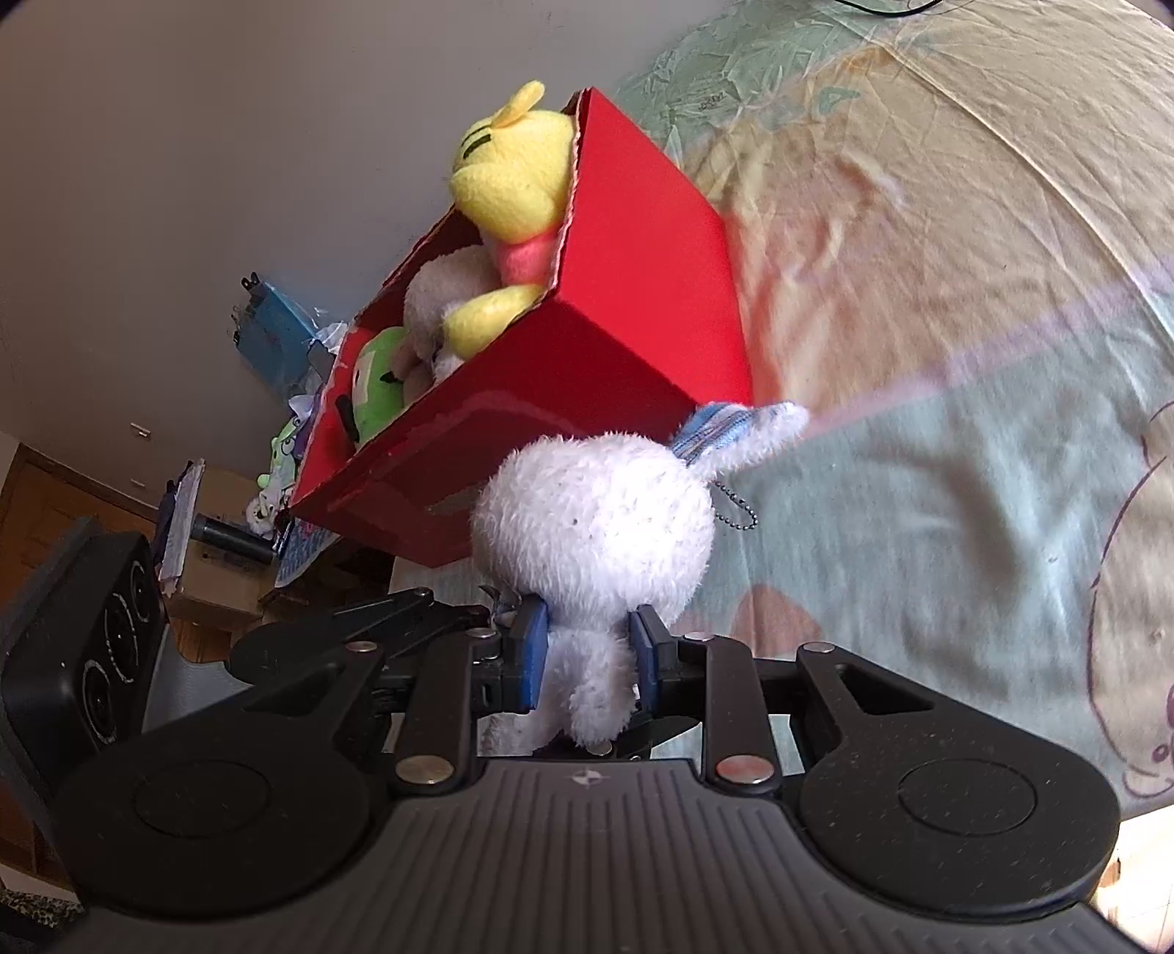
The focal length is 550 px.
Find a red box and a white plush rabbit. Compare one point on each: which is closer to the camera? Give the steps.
Red box: pixel (633, 336), depth ~ 20.0 cm
White plush rabbit: pixel (601, 525), depth ~ 13.8 cm
Comparison: 13.8 < 20.0
Closer to the camera: white plush rabbit
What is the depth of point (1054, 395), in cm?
15.0
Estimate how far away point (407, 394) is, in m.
0.357
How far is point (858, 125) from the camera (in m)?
0.272
